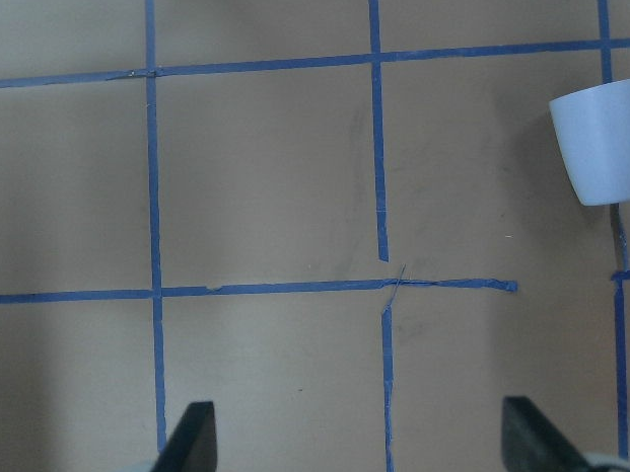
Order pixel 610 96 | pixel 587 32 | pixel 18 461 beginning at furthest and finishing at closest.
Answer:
pixel 18 461 → pixel 587 32 → pixel 610 96

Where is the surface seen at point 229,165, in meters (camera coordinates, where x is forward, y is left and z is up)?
(0.500, 0.090, 0.074)

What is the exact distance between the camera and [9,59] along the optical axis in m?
0.515

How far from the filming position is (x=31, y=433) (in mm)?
510

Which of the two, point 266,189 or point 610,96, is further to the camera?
point 266,189

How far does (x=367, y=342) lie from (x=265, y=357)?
10.9 centimetres

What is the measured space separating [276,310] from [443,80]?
296 mm

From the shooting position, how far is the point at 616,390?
0.473 m

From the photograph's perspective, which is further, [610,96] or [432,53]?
[432,53]

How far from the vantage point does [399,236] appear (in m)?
0.488

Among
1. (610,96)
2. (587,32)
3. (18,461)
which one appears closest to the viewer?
(610,96)

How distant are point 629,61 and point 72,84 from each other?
1.916 ft

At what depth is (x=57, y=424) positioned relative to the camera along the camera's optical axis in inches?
20.00

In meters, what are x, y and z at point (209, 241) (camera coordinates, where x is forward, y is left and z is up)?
(0.500, 0.112, -0.006)

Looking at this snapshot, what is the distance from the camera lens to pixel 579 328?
0.476 metres

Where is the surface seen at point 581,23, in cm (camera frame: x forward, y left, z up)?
(47.9, -27.3, 21.8)

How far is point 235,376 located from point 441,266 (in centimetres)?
24.4

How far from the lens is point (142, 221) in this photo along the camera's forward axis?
0.505 metres

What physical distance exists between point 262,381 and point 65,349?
216mm

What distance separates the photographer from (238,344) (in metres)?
0.497

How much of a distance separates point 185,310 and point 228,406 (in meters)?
0.112

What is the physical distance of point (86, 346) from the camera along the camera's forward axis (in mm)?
507
